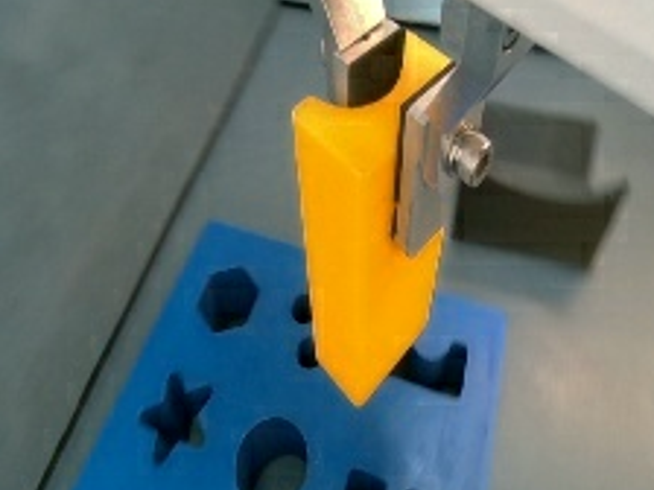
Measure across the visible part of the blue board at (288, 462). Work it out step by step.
Physical size: about 23.2 cm
Endpoints: (101, 441), (486, 486)
Apparent size = sqrt((486 - 101)^2 + (486 - 441)^2) = 388 px
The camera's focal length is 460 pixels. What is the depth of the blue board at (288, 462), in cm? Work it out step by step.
Distance = focal length * physical size / apparent size = 460 * 23.2 / 388 = 27.5 cm
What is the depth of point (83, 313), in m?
0.34
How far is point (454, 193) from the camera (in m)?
0.43
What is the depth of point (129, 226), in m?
0.38
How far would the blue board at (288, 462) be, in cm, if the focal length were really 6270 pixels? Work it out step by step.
Distance = focal length * physical size / apparent size = 6270 * 23.2 / 388 = 374.9 cm
